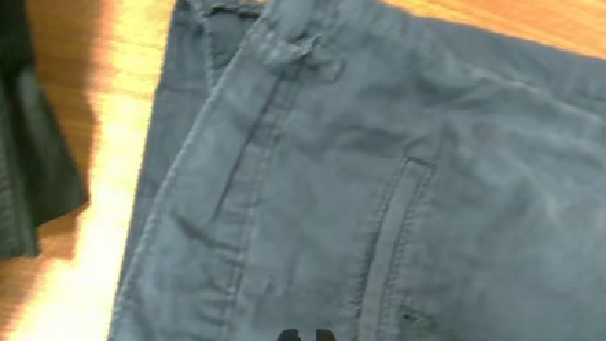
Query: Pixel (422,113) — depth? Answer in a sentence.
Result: It's 25.7 centimeters away.
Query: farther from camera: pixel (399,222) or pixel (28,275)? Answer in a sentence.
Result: Pixel (399,222) is further.
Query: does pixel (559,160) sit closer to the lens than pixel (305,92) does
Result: No.
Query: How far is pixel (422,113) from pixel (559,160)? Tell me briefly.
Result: Around 9.8 centimeters.
